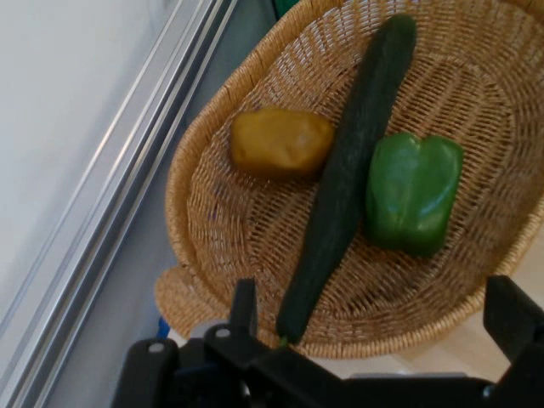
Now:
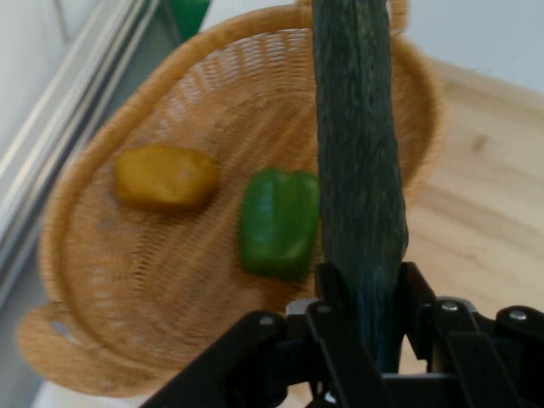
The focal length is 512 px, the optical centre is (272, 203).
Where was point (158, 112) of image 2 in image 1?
[271, 75]
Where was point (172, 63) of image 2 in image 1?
[288, 22]
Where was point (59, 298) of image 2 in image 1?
[187, 261]
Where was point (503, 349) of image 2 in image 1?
out of view
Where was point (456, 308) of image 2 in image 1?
out of view
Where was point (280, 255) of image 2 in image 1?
[415, 226]
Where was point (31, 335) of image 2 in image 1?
[171, 297]
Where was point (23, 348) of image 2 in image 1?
[165, 309]
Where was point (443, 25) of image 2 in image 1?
out of view
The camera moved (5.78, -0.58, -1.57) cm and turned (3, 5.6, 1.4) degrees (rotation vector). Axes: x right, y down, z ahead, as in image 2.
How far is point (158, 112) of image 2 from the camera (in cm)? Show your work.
In image 1: (271, 75)
Lens distortion: small
Without the rotation = (271, 75) rotated by (-3, -5.6, -1.4) degrees = (218, 103)
Disparity in x = 218 - 158 = 60 px
Pixels from centre = 218 - 272 = -54 px
Depth = (focal length · move right - pixels from centre · move ahead) / disparity = (512 · 5.78 - (-54) · (-1.57)) / 60 = (2959.36 - 84.78) / 60 = 2874.58 / 60 = 47.9 cm
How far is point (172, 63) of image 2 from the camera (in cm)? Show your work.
In image 1: (288, 22)
Lens distortion: small
Without the rotation = (288, 22) rotated by (-3, -5.6, -1.4) degrees = (234, 52)
Disparity in x = 234 - 172 = 62 px
Pixels from centre = 234 - 272 = -38 px
Depth = (focal length · move right - pixels from centre · move ahead) / disparity = (512 · 5.78 - (-38) · (-1.57)) / 62 = (2959.36 - 59.66) / 62 = 2899.7 / 62 = 46.8 cm
